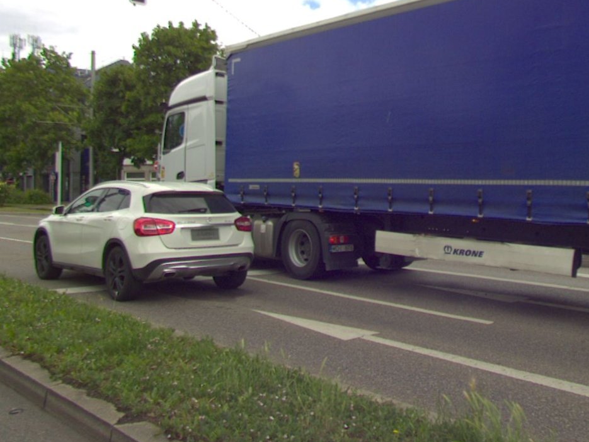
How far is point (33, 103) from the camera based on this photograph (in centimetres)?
5779

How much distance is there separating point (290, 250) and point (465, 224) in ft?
7.42

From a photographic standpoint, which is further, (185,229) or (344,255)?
(344,255)

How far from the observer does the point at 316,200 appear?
9.84 metres

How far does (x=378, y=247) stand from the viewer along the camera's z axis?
9157 millimetres

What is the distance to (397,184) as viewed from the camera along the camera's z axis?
8.43m

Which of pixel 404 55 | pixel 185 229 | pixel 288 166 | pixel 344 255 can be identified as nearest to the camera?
pixel 185 229

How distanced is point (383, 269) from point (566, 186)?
3.47 m

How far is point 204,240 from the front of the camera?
7.35 meters

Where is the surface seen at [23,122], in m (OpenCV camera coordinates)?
(-22.75, -8.33, 57.34)

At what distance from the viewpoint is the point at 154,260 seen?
7.69 metres

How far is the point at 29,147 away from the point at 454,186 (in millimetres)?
56837

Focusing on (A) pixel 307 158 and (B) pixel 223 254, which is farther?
(A) pixel 307 158

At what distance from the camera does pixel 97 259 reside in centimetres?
887

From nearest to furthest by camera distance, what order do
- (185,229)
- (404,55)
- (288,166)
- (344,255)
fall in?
(185,229)
(404,55)
(344,255)
(288,166)

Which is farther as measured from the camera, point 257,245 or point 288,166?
point 288,166

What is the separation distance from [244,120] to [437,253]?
5.32 m

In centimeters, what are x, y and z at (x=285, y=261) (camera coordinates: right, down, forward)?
(-9, 49, 798)

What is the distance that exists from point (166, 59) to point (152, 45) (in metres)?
4.63

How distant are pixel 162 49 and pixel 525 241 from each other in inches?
1302

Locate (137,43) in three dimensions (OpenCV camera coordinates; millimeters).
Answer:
(-8901, -9917, 37350)

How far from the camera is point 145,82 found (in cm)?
3706

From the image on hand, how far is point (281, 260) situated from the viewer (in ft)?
26.0
